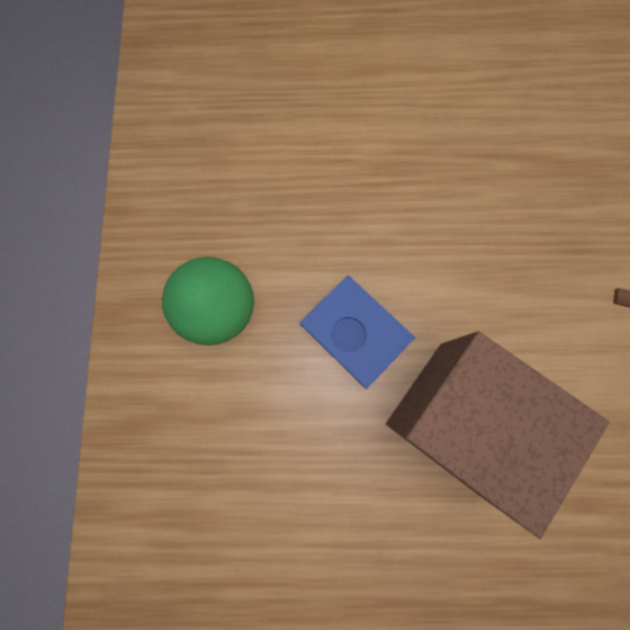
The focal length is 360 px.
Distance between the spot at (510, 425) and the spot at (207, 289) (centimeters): 19.4
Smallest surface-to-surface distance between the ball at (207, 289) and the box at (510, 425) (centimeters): 12.2
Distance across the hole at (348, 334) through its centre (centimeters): 2.7
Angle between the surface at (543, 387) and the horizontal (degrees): 0
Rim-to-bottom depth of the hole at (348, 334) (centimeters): 0.4
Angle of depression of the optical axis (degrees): 79
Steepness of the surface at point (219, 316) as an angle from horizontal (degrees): 43
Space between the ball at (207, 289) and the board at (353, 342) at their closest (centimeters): 3.6
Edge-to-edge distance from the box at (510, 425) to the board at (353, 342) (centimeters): 1.9
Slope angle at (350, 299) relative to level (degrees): 0
